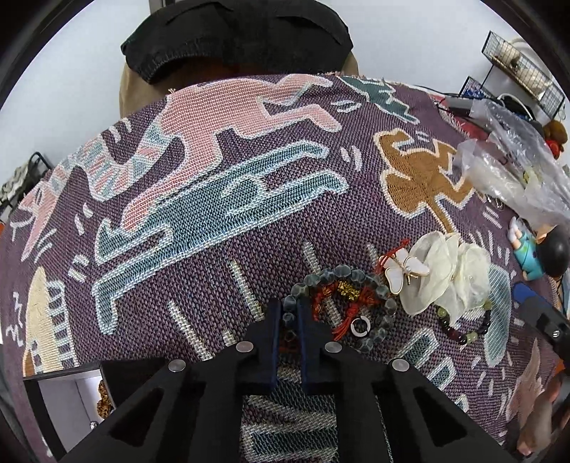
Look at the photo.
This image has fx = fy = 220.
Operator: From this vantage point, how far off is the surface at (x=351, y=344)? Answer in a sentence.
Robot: Relative to the camera, the surface at (x=351, y=344) sits at a depth of 12.1 centimetres.
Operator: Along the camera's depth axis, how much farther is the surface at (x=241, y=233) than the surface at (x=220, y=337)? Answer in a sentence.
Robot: The range offset of the surface at (x=241, y=233) beyond the surface at (x=220, y=337) is 2.8 centimetres.
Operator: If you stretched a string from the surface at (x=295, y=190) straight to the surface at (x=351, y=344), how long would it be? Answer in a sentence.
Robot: The surface at (x=295, y=190) and the surface at (x=351, y=344) are 11.5 centimetres apart.
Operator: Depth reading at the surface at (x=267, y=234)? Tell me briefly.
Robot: The depth of the surface at (x=267, y=234) is 14.6 centimetres.
